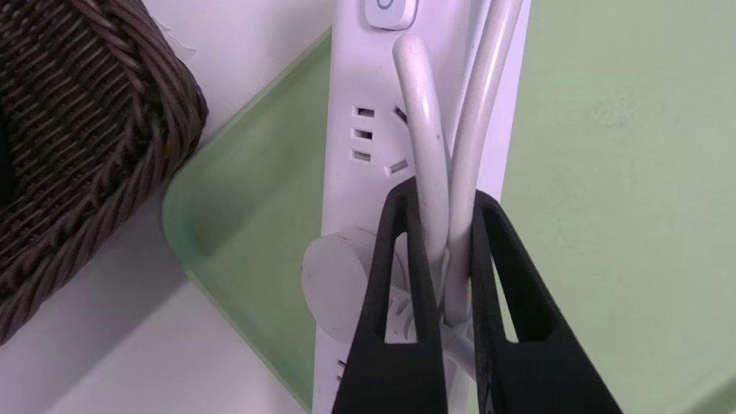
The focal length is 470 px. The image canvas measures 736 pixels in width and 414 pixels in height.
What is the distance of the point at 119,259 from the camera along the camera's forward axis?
0.272 m

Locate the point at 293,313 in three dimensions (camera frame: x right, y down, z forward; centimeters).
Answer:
(-3.9, 5.7, 25.3)

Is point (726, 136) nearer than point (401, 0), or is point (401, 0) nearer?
point (401, 0)

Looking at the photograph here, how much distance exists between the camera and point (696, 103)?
0.698 feet

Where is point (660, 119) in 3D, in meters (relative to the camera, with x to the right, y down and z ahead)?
(0.142, -0.042, 0.216)

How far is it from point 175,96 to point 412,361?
0.362 feet

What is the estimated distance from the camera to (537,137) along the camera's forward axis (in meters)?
0.227

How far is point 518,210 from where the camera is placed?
23.1 cm

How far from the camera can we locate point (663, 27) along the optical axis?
214mm

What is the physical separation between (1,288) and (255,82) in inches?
5.55

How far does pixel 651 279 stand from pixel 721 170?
6.2 cm

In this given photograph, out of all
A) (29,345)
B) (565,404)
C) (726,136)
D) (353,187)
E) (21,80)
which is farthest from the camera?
(29,345)

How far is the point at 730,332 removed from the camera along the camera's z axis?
21.5 centimetres

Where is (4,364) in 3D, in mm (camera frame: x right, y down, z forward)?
(-213, 92, 290)

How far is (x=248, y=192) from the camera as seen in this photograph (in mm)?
254

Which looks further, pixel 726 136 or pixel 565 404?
pixel 726 136

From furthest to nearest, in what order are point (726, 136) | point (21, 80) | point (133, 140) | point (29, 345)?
point (29, 345) → point (21, 80) → point (726, 136) → point (133, 140)

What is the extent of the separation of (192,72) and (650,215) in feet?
0.806

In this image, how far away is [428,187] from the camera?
13.8 centimetres

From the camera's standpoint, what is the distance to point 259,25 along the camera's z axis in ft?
0.818

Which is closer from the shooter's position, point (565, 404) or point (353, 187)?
point (565, 404)

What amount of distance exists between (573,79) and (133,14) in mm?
186

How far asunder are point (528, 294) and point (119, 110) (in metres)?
0.230
